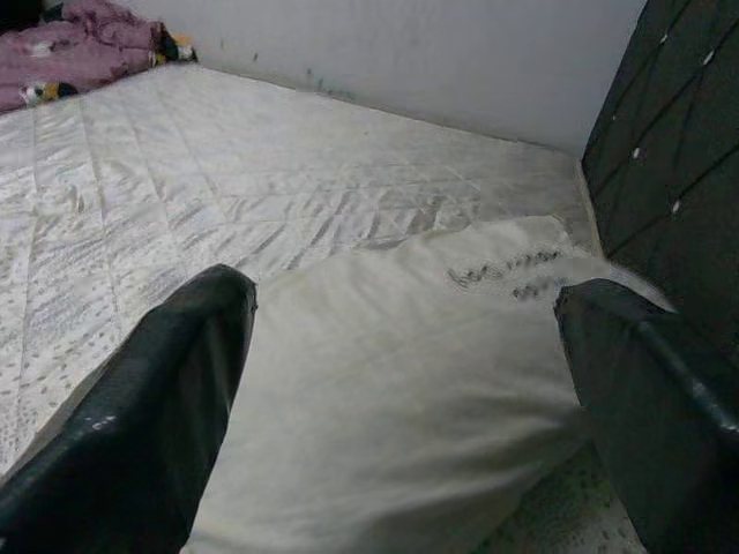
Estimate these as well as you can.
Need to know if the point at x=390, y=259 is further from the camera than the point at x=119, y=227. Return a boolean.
false
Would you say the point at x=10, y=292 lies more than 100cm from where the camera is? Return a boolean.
false
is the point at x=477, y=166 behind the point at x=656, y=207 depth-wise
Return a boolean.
true
